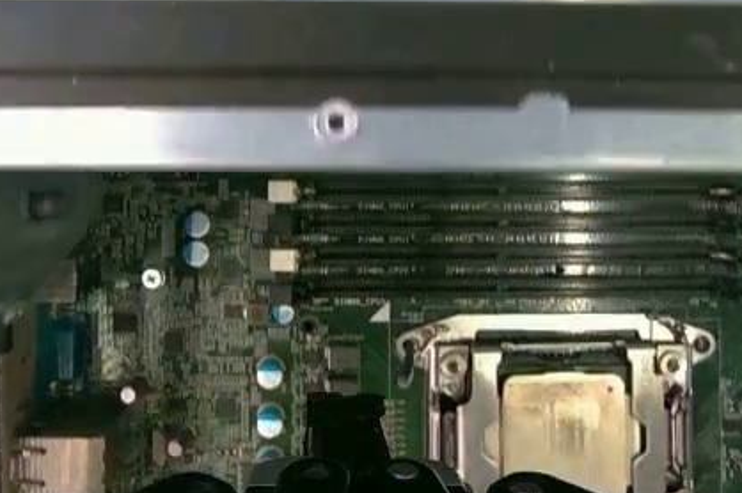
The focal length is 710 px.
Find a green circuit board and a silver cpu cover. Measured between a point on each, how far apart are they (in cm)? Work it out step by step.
Green circuit board: pixel (235, 295), depth ≈ 22.3 cm
Silver cpu cover: pixel (577, 399), depth ≈ 21.6 cm
Gap in the image plane ≈ 11.1 cm
Depth gap = 22.3 - 21.6 = 0.7 cm
Total distance = √(gap in the image plane² + depth gap²) = √(11.1² + 0.7²) = 11.1 cm
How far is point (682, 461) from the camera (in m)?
0.217
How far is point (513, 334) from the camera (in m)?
0.223
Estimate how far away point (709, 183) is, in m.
0.223
